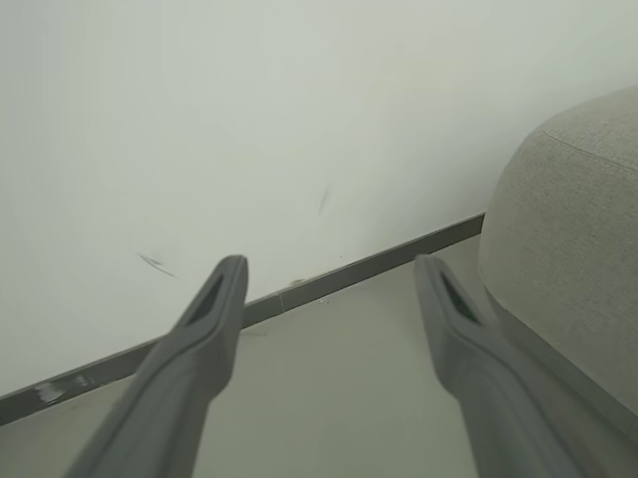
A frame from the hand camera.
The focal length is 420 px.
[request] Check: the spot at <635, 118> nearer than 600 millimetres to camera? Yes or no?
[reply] Yes.
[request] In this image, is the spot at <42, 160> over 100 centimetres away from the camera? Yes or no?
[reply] No.
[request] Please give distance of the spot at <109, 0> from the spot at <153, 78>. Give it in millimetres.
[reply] 89
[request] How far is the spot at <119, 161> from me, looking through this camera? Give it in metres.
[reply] 0.519
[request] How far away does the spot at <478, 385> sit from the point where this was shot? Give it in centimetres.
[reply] 7.2
